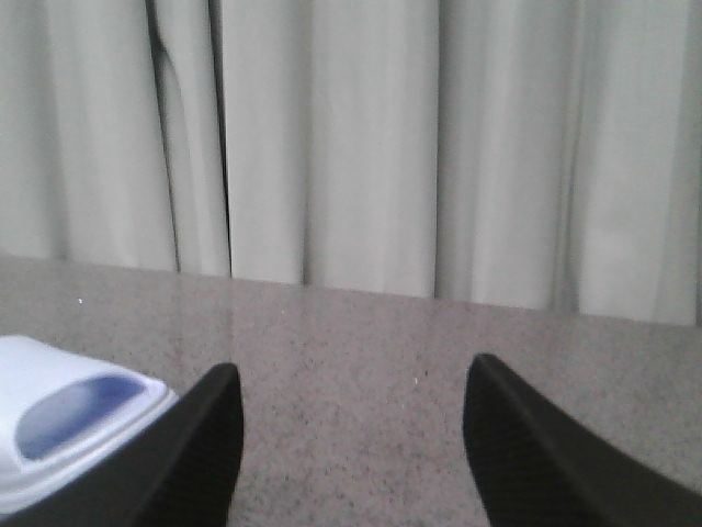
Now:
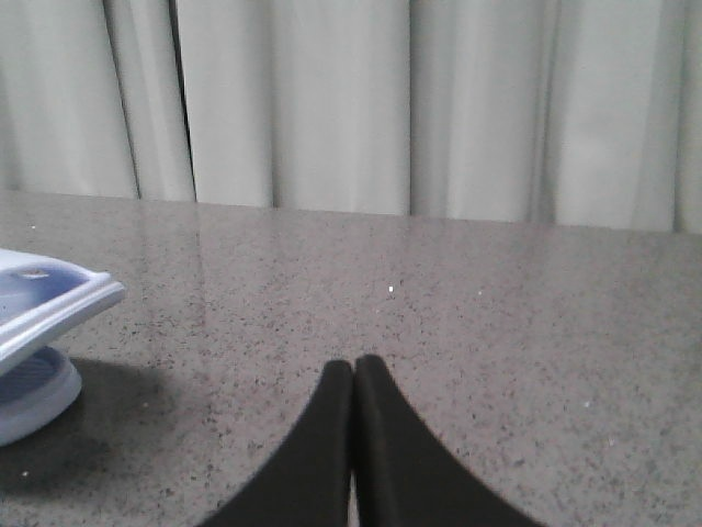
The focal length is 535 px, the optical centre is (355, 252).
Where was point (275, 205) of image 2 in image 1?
[306, 282]
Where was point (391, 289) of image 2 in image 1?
[416, 380]
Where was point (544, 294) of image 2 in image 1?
[566, 393]
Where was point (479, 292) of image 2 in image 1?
hidden
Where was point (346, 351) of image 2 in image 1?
[372, 448]
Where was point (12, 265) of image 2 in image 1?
[78, 369]
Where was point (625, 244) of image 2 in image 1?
[647, 338]
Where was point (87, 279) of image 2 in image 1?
[144, 386]
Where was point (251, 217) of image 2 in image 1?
[283, 295]
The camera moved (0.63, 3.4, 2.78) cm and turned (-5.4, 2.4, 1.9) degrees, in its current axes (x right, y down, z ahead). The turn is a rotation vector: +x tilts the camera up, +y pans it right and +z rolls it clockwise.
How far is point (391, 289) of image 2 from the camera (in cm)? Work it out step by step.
In image 1: (416, 380)
Lens distortion: small
With the camera's turn undone = (416, 380) rotated by (5.4, -2.4, -1.9) degrees = (396, 326)
Parallax in y = 326 - 289 = 37 px
Pixels from centre = 326 - 252 = 74 px
Depth = (focal length · move down - pixels from centre · move ahead) / parallax = (535 · 3.4 - 74 · 2.78) / 37 = (1819 - 205.72) / 37 = 1613.28 / 37 = 43.6 cm
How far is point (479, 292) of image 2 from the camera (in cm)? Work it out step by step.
In image 1: hidden, so can't triangulate
Estimated depth ≈ 44.0 cm
